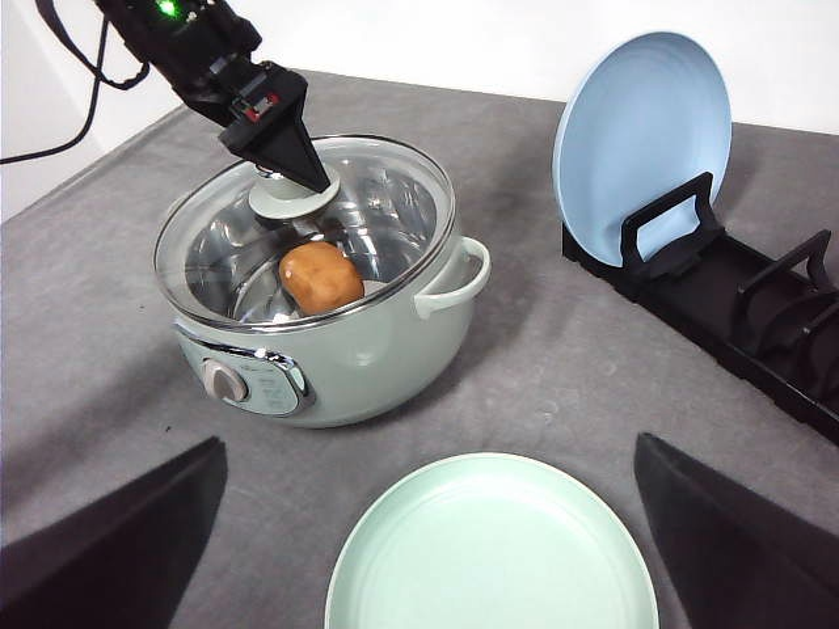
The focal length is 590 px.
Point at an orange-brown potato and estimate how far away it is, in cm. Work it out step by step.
Pixel: (321, 281)
Edge pixels: (290, 291), (349, 262)
Size in pixels = √((349 − 290)² + (291 − 262)²) = 66 px
True size ≈ 5.6 cm
Depth = focal length × true size ÷ size in pixels = 590 × 5.6 ÷ 66 = 50.1 cm
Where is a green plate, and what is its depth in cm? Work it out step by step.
Pixel: (481, 540)
Edge pixels: (348, 541), (632, 541)
Size in pixels = 632 − 348 = 284 px
True size ≈ 18.4 cm
Depth = focal length × true size ÷ size in pixels = 590 × 18.4 ÷ 284 = 38.2 cm
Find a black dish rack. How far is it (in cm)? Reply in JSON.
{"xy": [762, 317], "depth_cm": 49.2}
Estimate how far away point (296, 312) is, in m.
0.553
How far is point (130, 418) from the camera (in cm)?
53.5
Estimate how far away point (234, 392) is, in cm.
43.2
